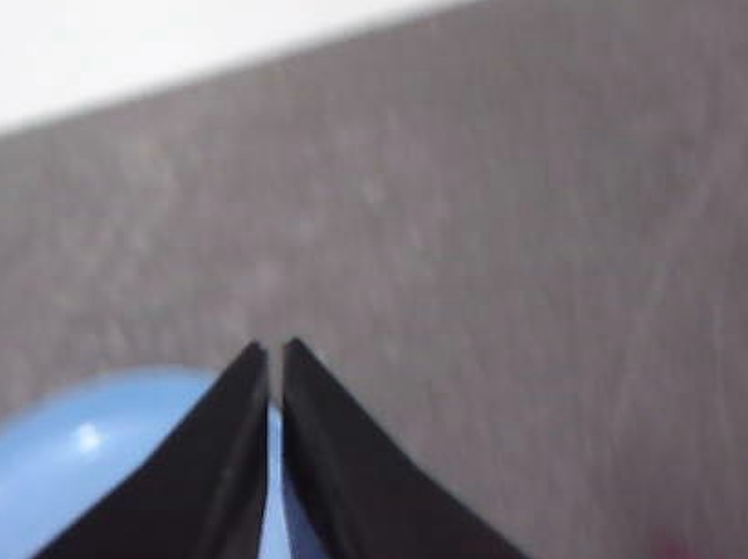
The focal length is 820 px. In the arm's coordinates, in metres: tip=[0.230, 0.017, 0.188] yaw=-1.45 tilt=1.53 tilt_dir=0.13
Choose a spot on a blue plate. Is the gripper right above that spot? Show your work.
Blue plate: at (75, 485)
Where the gripper would land: below the picture
Offset right in the picture ≈ -0.146 m
Offset up in the picture ≈ 0.170 m
Picture right, in the arm's axes = (cos(yaw), sin(yaw)) = (cos(-1.45), sin(-1.45)) = (0.121, -0.993)
Picture up, in the arm's axes = (-sin(yaw), cos(yaw)) = (0.993, 0.121)
Move = offset right × picture right + offset up × picture up = -0.146 × (0.121, -0.993) + 0.170 × (0.993, 0.121) = (0.151, 0.166) m
New position = tip + move = (0.230, 0.017) + (0.151, 0.166) = (0.381, 0.183) m
Distance to move = √(0.151² + 0.166²) = 0.224 m
Lined up (within 0.02 m)? 0.224 ≥ 0.02, so no
